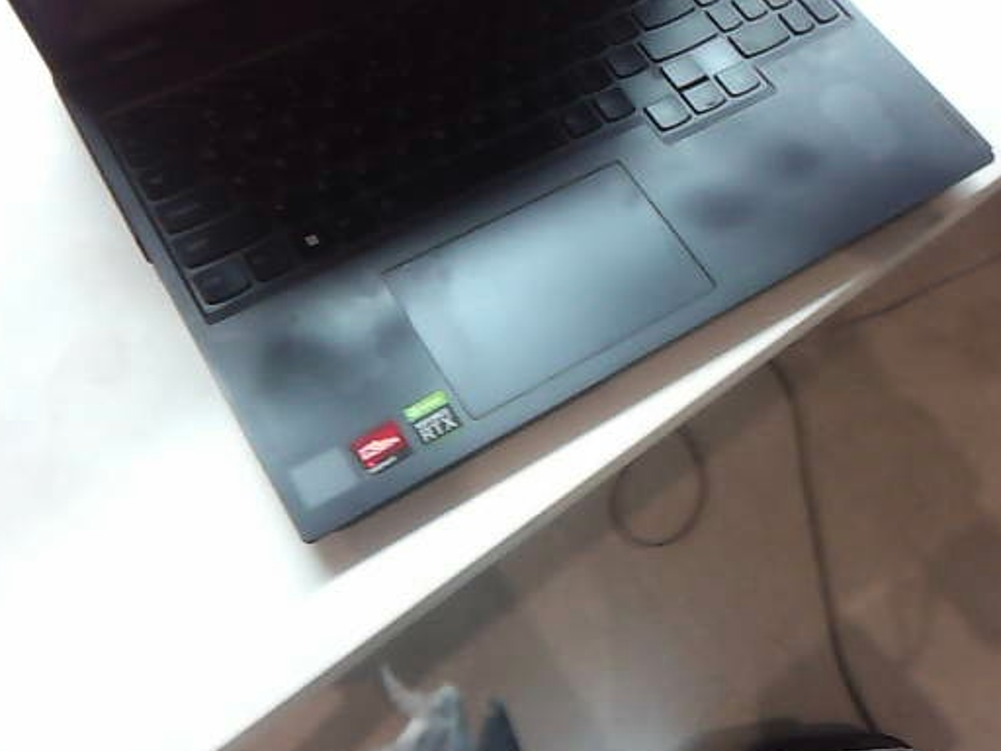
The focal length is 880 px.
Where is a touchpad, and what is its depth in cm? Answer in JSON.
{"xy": [548, 286], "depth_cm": 37.1}
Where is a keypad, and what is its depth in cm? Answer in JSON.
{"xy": [724, 2], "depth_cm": 44.8}
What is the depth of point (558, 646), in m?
1.066
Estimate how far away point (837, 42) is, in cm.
44.3
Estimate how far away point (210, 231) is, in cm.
36.8
